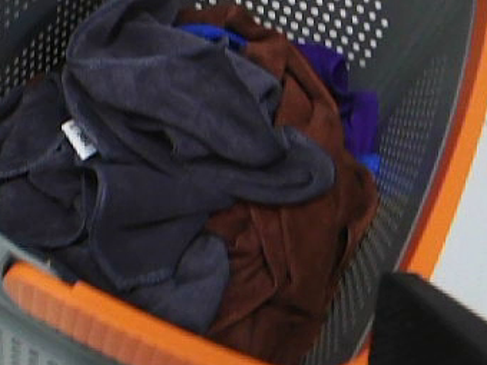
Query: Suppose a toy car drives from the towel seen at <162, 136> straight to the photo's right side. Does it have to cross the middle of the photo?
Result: Yes.
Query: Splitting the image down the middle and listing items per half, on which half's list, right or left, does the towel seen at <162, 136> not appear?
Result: Right.
